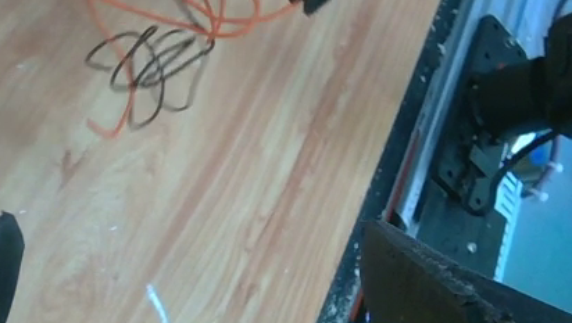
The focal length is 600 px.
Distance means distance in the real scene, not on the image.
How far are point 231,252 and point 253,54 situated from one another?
143 mm

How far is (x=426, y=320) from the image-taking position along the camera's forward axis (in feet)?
0.370

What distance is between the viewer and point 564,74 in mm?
486

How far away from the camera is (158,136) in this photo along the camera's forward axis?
371mm

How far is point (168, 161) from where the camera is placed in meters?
0.371

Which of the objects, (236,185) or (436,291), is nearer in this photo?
(436,291)

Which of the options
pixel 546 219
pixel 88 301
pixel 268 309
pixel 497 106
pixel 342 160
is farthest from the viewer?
pixel 546 219

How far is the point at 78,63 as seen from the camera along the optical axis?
34.4cm

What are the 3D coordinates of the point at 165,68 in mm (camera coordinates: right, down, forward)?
(-79, -60, 383)

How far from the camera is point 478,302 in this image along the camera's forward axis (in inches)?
3.84

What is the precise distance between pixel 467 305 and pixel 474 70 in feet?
1.695

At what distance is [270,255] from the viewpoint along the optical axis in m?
0.409

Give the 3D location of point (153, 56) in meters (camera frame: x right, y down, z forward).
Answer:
(-0.086, -0.068, 0.378)

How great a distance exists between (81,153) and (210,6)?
5.78 inches

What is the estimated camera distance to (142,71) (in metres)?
0.371

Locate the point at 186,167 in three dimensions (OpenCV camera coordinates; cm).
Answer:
(-6.4, 0.4, 38.0)

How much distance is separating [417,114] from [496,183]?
10.2cm

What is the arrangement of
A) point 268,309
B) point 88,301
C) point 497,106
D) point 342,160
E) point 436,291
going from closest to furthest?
point 436,291, point 88,301, point 268,309, point 342,160, point 497,106

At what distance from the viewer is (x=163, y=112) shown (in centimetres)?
37.6

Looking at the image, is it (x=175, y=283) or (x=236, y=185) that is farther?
(x=236, y=185)

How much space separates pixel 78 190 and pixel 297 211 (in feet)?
0.533

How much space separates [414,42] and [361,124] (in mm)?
113

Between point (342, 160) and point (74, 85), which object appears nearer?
point (74, 85)
